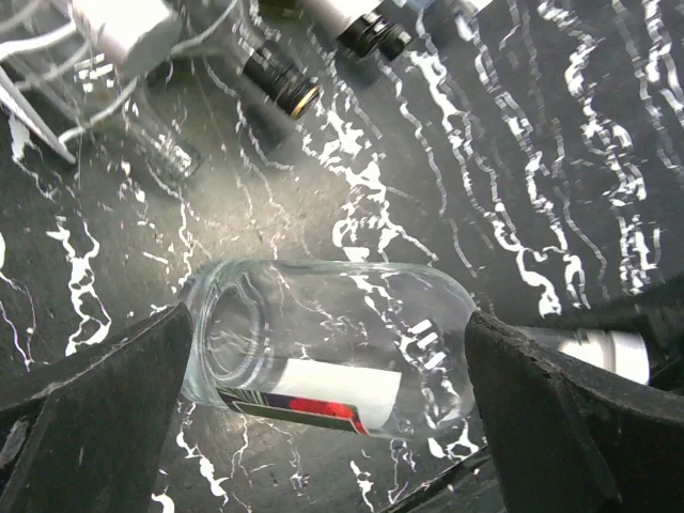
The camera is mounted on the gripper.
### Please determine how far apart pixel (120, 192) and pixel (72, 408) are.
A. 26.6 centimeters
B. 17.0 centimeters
A. 26.6 centimeters

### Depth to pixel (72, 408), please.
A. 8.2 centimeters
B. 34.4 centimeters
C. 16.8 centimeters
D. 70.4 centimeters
A. 8.2 centimeters

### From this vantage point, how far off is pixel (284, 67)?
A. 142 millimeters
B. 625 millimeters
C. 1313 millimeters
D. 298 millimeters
D. 298 millimeters

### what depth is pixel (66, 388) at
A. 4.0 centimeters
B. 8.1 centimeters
B. 8.1 centimeters

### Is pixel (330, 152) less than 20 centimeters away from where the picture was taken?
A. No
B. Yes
A. No

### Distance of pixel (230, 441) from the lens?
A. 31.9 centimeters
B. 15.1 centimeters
A. 31.9 centimeters

